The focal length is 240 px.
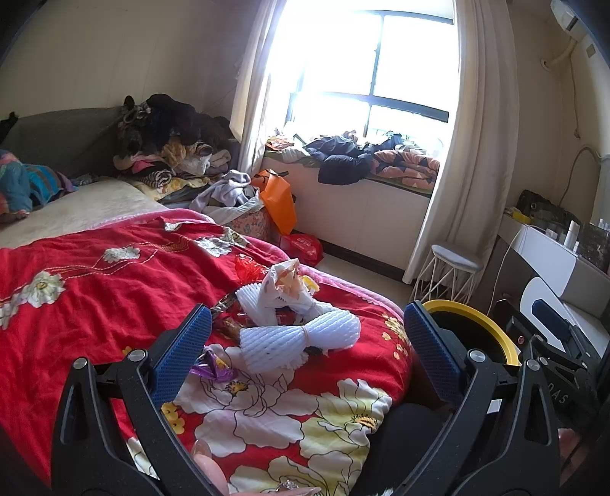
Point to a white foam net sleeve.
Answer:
(297, 342)

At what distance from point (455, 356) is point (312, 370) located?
0.250 m

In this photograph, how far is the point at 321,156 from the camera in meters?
1.692

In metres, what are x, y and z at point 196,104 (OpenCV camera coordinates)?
(-1.239, -1.588, 2.143)

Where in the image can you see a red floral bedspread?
(95, 290)

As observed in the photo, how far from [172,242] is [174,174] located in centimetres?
128.2

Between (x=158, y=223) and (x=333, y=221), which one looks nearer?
(x=158, y=223)

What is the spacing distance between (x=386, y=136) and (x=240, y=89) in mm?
1276

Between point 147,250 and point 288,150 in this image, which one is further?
point 288,150

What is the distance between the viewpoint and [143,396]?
0.045 m

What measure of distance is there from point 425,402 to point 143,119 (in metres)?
2.023

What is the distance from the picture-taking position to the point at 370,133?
210.9 cm

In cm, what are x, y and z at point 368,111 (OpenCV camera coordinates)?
(64.4, -132.8, 204.2)

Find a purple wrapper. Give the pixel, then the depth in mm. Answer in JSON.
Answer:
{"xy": [212, 366], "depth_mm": 233}

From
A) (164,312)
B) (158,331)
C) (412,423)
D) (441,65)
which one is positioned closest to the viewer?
(412,423)

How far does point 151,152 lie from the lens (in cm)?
129.6

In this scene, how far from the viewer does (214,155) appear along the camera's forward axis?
1.701 meters

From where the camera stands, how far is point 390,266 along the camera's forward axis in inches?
64.91

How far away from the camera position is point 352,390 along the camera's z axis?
0.849 feet

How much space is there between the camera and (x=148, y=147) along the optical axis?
1266mm

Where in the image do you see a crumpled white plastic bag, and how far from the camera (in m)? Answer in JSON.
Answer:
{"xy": [284, 286], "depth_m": 0.314}
